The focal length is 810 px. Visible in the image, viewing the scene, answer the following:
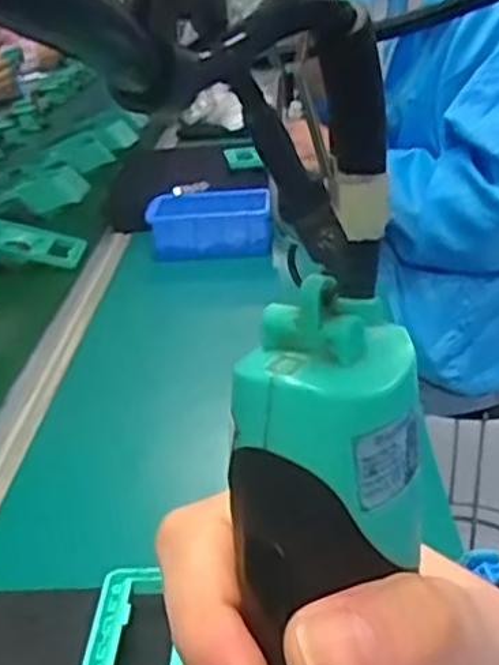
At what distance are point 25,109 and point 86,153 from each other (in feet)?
1.855

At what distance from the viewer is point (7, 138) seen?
64.71 inches

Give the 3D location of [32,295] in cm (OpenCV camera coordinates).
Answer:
(-24.7, -4.1, 93.6)

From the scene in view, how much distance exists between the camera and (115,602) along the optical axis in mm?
383

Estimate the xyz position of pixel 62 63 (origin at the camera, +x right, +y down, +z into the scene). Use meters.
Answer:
(-0.551, -0.780, 2.504)

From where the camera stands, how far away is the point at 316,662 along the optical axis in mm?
144

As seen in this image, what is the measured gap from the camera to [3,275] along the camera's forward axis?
3.124 ft

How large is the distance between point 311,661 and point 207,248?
82.9 centimetres

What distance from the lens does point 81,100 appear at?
249.7cm

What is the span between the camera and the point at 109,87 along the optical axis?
274.7 centimetres

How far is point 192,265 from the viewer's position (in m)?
0.952

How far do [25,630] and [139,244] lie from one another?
680 millimetres

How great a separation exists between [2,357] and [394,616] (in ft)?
2.290

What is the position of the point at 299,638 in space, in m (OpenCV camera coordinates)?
(0.009, 0.057, 0.146)

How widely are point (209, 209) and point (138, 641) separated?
0.683 metres

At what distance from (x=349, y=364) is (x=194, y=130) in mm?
1571

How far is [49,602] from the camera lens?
0.411m

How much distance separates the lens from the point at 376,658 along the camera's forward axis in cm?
14.8
